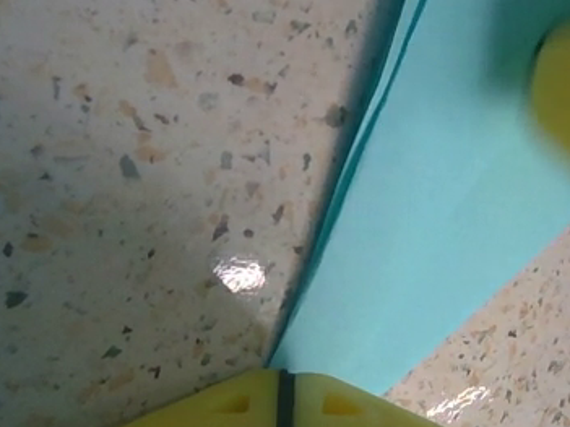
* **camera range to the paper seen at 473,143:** 107mm
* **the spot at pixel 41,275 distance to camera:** 71mm
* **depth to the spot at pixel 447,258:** 111mm
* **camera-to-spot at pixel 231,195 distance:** 83mm
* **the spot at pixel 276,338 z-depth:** 94mm
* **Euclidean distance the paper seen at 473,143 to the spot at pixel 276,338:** 46mm
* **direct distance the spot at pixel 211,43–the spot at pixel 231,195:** 20mm
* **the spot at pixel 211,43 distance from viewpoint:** 75mm
